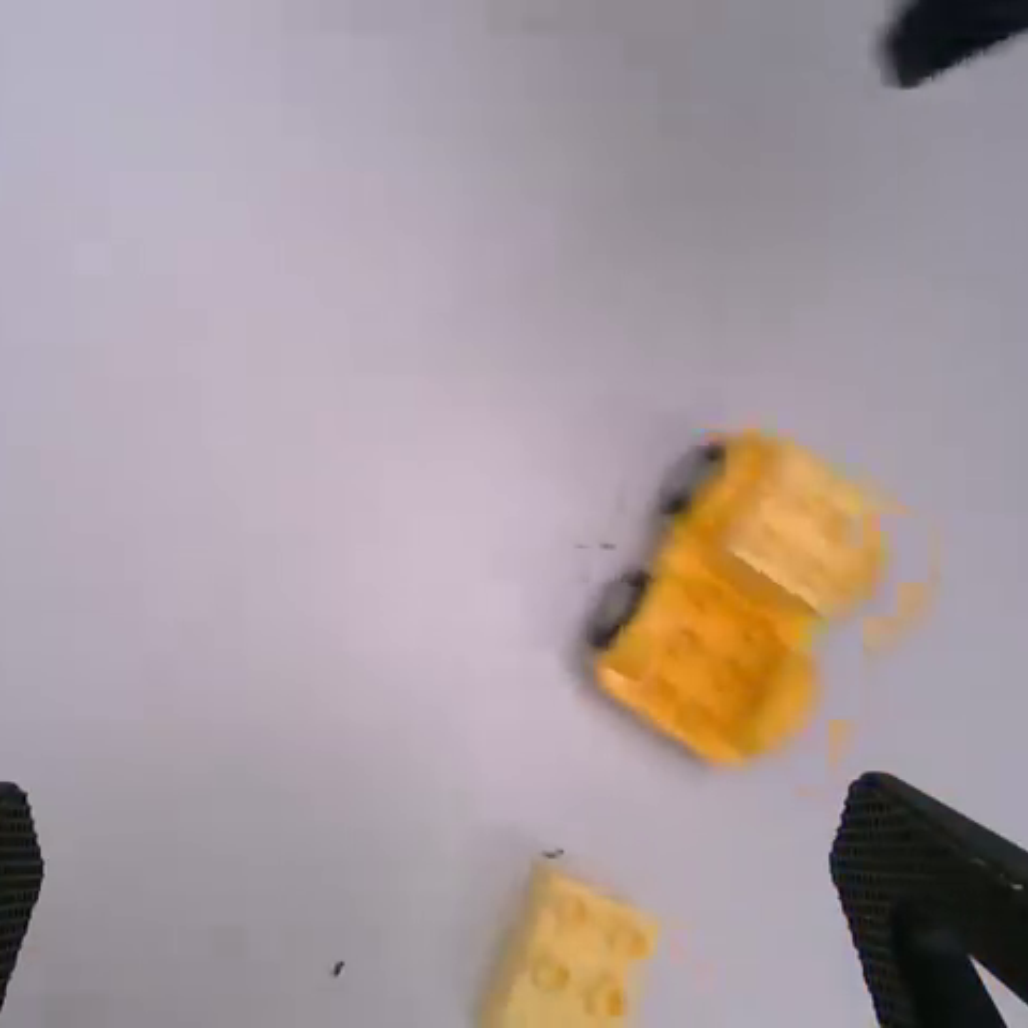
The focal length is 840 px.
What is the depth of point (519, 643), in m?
0.253
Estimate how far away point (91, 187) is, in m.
0.263
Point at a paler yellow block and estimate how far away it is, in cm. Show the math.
Pixel: (577, 951)
Opposite edges: (509, 943), (637, 993)
Span in pixels = sqrt((637 - 509)**2 + (993 - 943)**2) = 137 px
True span ~ 3.5 cm
Depth = focal length * true span / span in pixels = 840 * 3.5 / 137 = 21.5 cm
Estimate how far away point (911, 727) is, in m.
0.265
